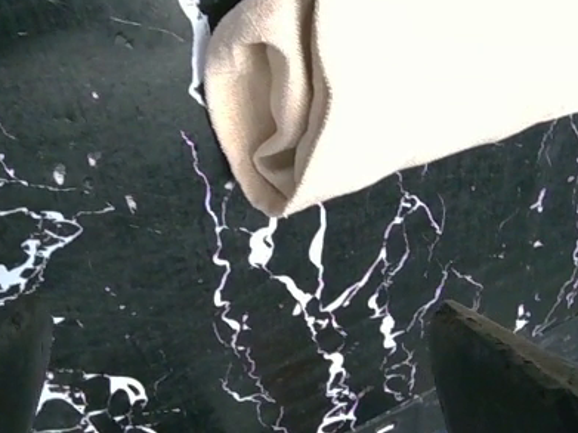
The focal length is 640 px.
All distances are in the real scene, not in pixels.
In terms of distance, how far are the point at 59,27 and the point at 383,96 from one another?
101 mm

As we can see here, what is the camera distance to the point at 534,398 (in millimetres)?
97

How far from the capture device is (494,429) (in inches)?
4.43

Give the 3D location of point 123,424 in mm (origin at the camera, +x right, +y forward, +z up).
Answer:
(-78, 293, -98)

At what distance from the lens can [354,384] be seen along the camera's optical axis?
367mm

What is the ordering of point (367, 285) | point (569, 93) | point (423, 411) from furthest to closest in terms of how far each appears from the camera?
1. point (423, 411)
2. point (367, 285)
3. point (569, 93)

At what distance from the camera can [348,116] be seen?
20.1 cm

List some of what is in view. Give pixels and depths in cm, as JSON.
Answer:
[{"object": "cream towel", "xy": [532, 9], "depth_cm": 22.2}]

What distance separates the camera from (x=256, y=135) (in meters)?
0.212

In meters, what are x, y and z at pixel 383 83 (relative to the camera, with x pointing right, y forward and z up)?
(0.030, 0.206, 0.042)

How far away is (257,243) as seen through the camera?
0.859ft

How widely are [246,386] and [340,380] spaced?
63 mm

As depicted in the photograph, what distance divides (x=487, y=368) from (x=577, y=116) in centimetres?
23.1

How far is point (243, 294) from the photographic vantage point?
278 millimetres

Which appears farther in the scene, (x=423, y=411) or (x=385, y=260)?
(x=423, y=411)

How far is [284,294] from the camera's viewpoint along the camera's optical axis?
0.290 meters

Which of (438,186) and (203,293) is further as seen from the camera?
(438,186)

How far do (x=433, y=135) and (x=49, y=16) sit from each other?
136 mm
